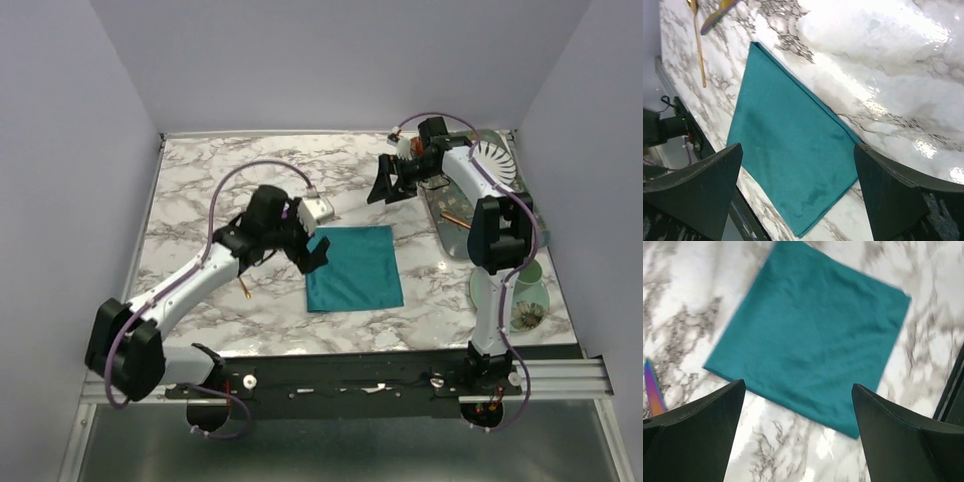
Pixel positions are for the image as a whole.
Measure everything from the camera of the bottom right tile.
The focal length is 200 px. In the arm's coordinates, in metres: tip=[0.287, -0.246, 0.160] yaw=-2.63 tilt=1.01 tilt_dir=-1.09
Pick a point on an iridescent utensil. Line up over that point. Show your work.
Iridescent utensil: at (653, 388)
Spot straight below the gripper: (796, 389)
Gap right in the picture ≈ -0.205 m
Gap up in the picture ≈ 0.000 m
Picture right, in the arm's axes = (cos(yaw), sin(yaw)) = (cos(-2.63), sin(-2.63)) = (-0.872, -0.490)
Picture up, in the arm's axes = (-sin(yaw), cos(yaw)) = (0.490, -0.872)
Move = gap right · picture right + gap up · picture up = -0.205 · (-0.872, -0.490) + 0.000 · (0.490, -0.872) = (0.179, 0.100) m
Goal = tip + move = (0.287, -0.246) + (0.179, 0.100) = (0.466, -0.146) m
Distance to move = √(0.179² + 0.100²) = 0.205 m
Lined up before moving (within 0.02 m)? 0.205 ≥ 0.02, so no
